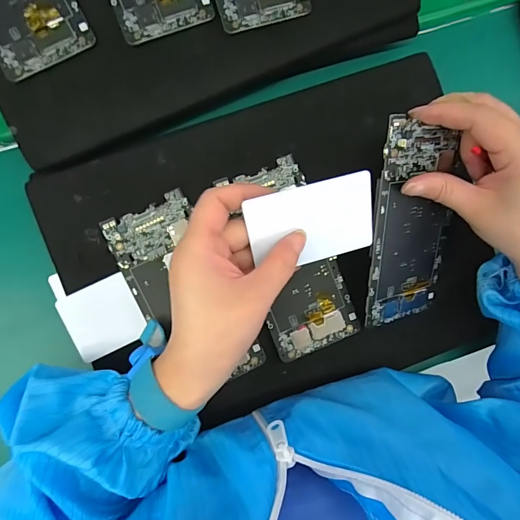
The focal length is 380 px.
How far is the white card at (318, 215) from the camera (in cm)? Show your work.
Edges: (248, 238), (372, 208)
True size ≈ 8.5 cm
Size in pixels = √((372 − 248)² + (238 − 208)²) = 128 px
Depth = focal length × true size / size in pixels = 380 × 8.5 / 128 = 25.2 cm
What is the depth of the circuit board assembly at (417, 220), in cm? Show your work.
Edges: (406, 114), (380, 325)
True size ≈ 15.9 cm
Size in pixels = √((406 − 380)² + (325 − 114)²) = 213 px
Depth = focal length × true size / size in pixels = 380 × 15.9 / 213 = 28.4 cm
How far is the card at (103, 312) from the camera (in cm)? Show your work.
Edges: (55, 274), (97, 359)
True size ≈ 7.5 cm
Size in pixels = √((97 − 55)² + (359 − 274)²) = 95 px
Depth = focal length × true size / size in pixels = 380 × 7.5 / 95 = 30.0 cm
